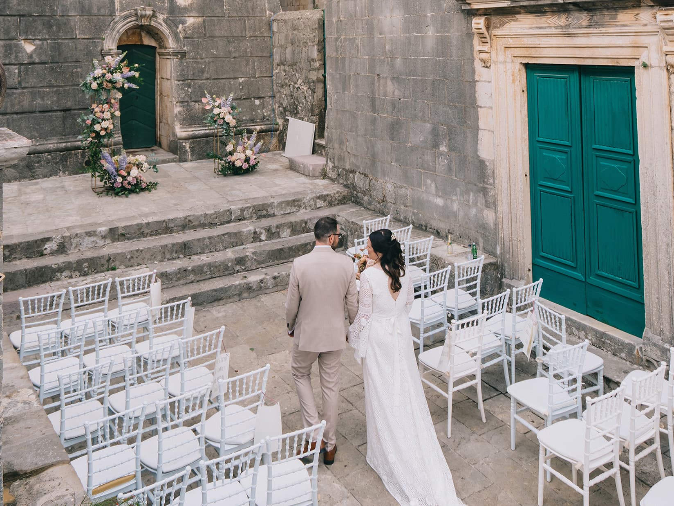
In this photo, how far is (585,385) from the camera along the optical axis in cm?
612

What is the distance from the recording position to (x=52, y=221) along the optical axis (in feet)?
29.8

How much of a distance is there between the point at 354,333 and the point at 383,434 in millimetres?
699

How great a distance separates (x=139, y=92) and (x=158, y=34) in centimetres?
111

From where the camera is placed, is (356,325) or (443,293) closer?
(356,325)

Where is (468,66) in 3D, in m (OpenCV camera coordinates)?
(1.38, -1.96, 7.78)

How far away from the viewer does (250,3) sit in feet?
42.4

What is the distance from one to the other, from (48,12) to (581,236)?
8697 mm

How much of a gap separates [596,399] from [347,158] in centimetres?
673

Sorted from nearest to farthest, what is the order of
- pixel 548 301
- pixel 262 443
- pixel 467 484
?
pixel 262 443 → pixel 467 484 → pixel 548 301

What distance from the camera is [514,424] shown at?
208 inches

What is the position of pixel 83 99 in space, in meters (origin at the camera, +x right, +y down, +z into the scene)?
(-4.02, -2.43, 11.68)

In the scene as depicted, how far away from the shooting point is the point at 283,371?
6.70m

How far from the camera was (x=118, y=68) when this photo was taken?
413 inches

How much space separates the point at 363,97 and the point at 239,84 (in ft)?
13.0

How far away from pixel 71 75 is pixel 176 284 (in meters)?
4.89

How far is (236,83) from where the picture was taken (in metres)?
13.0

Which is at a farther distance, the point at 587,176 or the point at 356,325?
the point at 587,176

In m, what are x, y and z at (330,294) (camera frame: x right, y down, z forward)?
(-0.04, 0.28, 5.01)

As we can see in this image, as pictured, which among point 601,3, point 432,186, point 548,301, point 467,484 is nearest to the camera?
point 467,484

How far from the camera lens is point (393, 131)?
927cm

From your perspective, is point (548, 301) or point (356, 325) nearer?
point (356, 325)

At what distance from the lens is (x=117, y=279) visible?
6.58 metres
